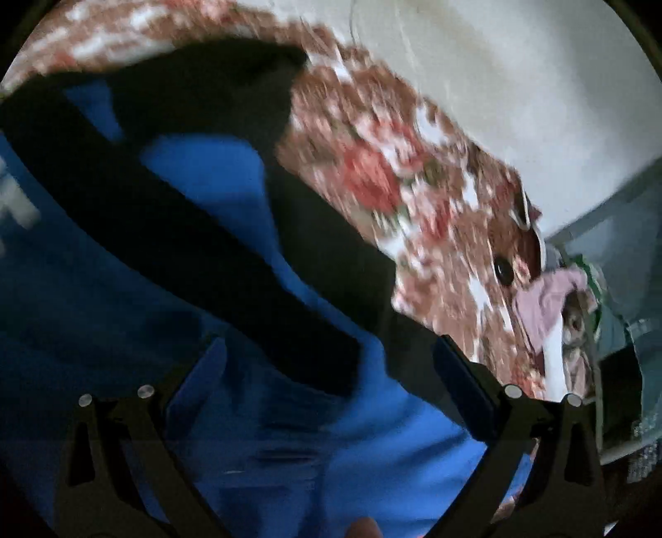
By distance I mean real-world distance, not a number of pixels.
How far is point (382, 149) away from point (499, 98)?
1.479ft

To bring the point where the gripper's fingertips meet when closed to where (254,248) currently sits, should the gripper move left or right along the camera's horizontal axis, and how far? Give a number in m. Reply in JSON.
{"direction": "left", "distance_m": 0.049}

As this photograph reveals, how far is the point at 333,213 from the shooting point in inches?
8.88

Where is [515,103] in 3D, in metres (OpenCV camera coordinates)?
(0.498, -0.444, 0.442)

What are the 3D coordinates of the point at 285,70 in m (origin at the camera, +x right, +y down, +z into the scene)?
(-0.065, -0.277, 0.276)

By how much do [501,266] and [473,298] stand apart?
247 millimetres

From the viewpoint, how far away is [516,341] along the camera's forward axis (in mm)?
442

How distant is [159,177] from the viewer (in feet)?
0.464

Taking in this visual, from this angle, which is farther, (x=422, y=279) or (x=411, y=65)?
(x=411, y=65)

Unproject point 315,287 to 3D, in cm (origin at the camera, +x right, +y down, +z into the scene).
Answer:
(-1.0, 1.3, 17.2)

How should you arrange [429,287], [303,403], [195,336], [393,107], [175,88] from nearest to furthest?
[195,336]
[303,403]
[175,88]
[429,287]
[393,107]

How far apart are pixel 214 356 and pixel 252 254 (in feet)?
0.236

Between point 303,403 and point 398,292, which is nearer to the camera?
point 303,403

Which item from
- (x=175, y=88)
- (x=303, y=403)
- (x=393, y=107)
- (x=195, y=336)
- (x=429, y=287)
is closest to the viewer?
(x=195, y=336)

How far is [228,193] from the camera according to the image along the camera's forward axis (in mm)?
159

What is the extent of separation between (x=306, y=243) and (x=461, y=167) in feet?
1.693

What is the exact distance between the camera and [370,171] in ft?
1.121

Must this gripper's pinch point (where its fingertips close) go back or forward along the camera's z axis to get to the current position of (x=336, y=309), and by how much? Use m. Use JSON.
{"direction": "forward", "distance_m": 0.046}

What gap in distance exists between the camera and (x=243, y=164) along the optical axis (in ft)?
0.577

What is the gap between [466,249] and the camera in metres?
0.443

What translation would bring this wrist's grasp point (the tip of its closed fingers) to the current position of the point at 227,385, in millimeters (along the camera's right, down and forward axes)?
(-58, 29, -7)

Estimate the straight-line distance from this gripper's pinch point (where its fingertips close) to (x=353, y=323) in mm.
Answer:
51

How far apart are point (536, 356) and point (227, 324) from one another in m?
0.700

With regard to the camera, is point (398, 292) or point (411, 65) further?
point (411, 65)

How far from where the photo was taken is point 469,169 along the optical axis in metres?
0.533

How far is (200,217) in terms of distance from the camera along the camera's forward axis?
0.143m

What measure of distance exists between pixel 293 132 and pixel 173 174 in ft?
0.623
